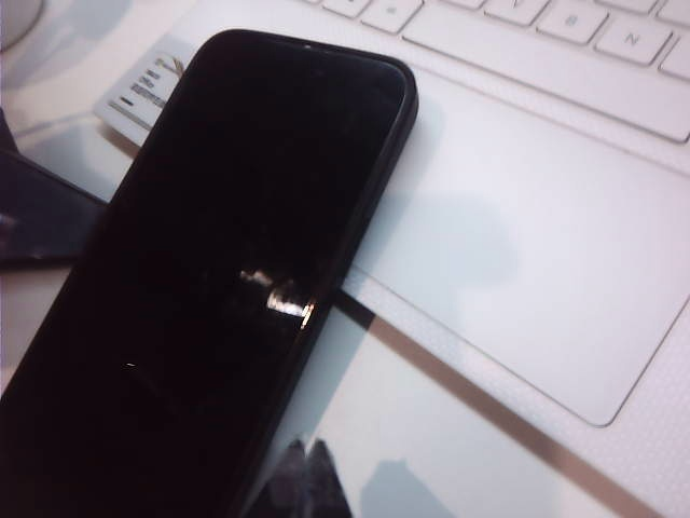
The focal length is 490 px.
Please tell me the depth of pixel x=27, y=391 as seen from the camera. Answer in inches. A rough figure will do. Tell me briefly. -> Roughly 5 in.
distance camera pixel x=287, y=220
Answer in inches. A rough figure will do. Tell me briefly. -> About 5 in from the camera.
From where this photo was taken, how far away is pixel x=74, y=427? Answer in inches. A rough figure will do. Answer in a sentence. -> I'd say 5 in.
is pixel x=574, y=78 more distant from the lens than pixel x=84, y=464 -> Yes
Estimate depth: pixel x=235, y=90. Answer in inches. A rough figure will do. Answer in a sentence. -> It's roughly 6 in from the lens.
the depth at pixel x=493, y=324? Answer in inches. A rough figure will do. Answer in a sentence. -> I'd say 5 in.
